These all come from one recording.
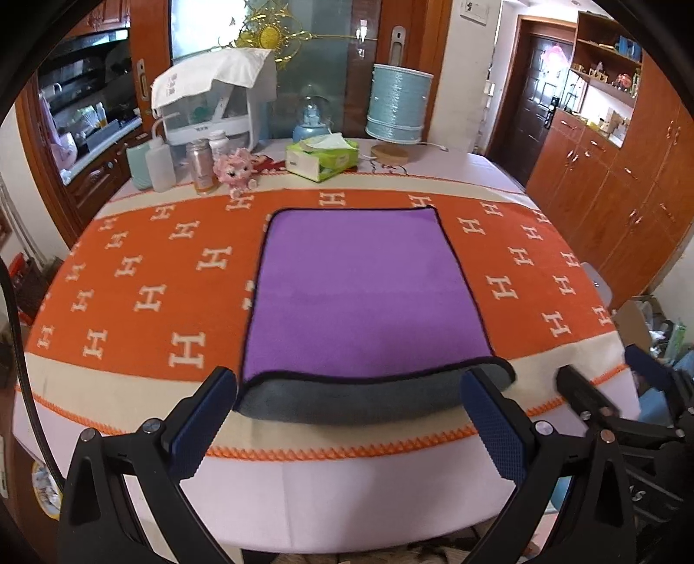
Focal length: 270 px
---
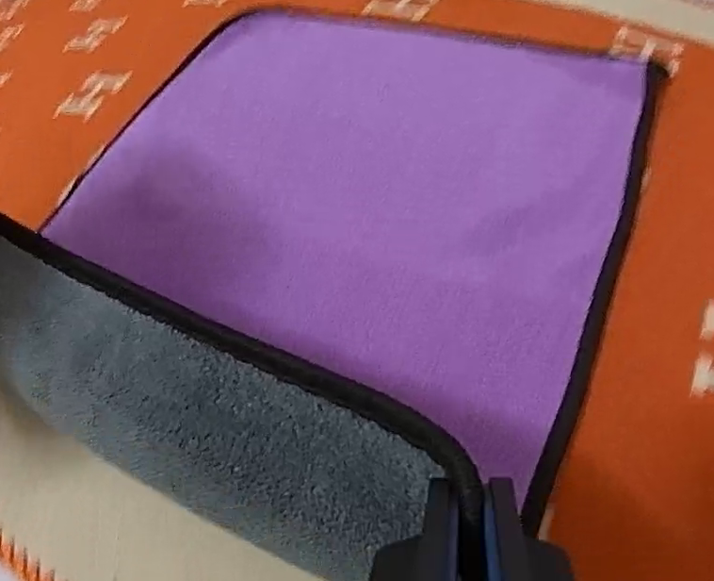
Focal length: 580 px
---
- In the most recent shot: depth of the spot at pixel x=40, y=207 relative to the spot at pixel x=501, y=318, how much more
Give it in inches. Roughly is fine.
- 4 inches.
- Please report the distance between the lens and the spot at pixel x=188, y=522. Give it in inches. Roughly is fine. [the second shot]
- 8 inches.
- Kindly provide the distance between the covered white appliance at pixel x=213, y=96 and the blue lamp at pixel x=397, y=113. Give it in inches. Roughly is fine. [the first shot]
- 19 inches.
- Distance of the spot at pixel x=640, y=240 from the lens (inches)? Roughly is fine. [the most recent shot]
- 9 inches.
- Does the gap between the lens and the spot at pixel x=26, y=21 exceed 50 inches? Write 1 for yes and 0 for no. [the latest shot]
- 0
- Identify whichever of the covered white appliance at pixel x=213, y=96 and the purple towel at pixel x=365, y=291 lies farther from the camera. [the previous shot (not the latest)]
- The covered white appliance.
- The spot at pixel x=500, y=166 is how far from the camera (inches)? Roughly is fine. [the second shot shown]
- 11 inches.
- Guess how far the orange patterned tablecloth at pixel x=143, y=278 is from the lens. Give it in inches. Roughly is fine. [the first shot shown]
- 13 inches.
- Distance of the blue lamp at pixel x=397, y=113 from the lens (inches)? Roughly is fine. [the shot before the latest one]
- 19 inches.
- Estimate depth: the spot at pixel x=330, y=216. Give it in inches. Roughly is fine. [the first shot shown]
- 17 inches.
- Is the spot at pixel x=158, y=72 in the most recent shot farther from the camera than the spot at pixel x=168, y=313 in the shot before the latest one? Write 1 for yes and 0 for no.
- 1
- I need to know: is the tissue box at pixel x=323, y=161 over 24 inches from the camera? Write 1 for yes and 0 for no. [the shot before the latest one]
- 0
